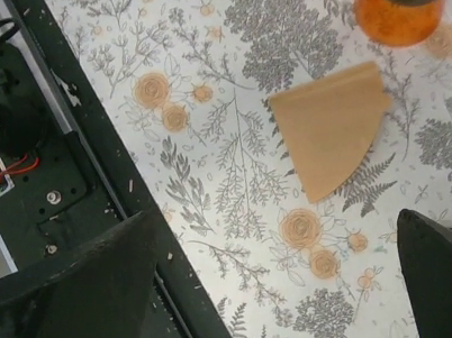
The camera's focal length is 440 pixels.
The estimated depth of the brown paper coffee filter at (328, 116) from the camera is 44.4 cm.
Aligning the TCP with the floral-patterned table cover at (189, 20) requires a shift to the left.
The brown paper coffee filter at (328, 116) lies to the gripper's right.
The depth of the floral-patterned table cover is 47.7 cm.
